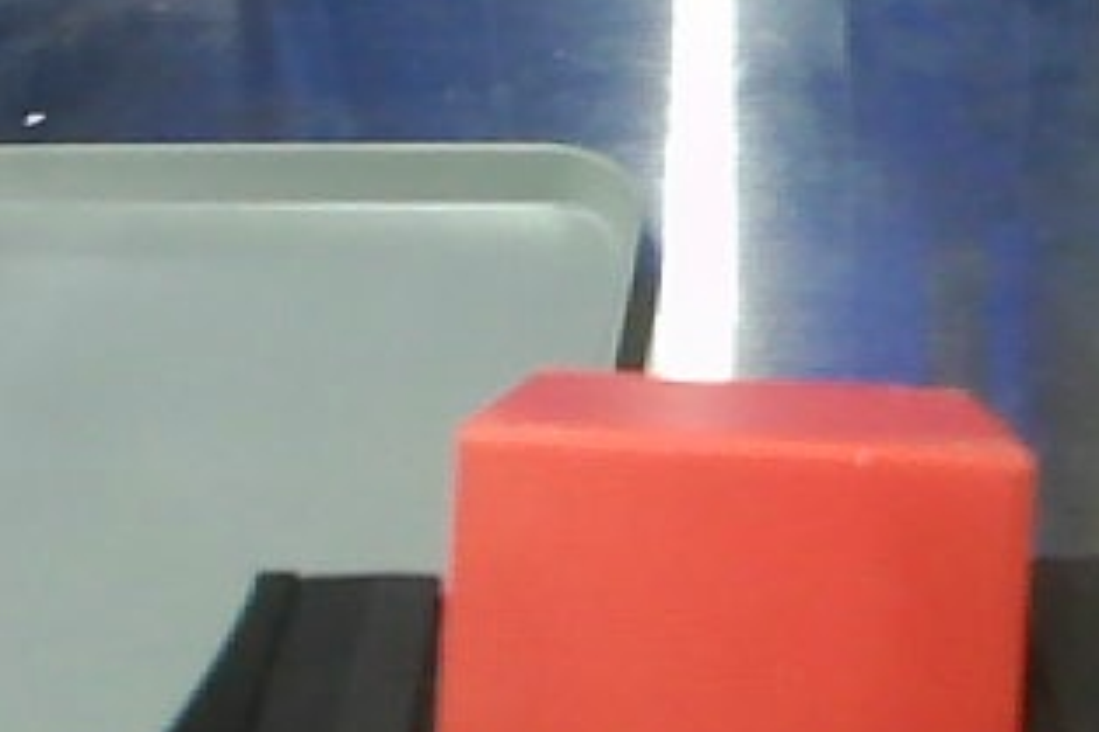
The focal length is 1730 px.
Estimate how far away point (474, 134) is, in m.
0.535
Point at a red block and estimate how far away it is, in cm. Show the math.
Location: (733, 621)
Endpoints: (443, 684), (1020, 714)
Span in pixels = √((1020 - 443)² + (714 - 684)²) = 578 px
True span ≈ 3.3 cm
Distance from the camera = focal length × true span / span in pixels = 1730 × 3.3 / 578 = 9.9 cm
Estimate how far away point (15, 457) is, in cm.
43.7
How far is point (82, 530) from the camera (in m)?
0.416
